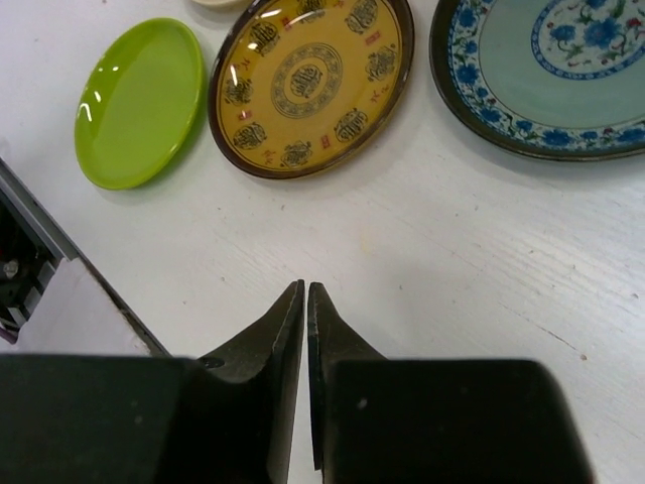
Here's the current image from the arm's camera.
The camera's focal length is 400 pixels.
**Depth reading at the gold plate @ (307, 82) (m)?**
About 0.27m.

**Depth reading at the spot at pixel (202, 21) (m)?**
About 0.33m.

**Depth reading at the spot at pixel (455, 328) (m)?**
About 0.20m.

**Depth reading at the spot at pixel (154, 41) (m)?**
About 0.34m.

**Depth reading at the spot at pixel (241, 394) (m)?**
About 0.04m.

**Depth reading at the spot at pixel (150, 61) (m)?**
About 0.34m.

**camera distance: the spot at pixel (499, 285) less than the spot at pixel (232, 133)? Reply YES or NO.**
YES.

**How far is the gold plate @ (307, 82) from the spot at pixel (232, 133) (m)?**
About 0.06m.

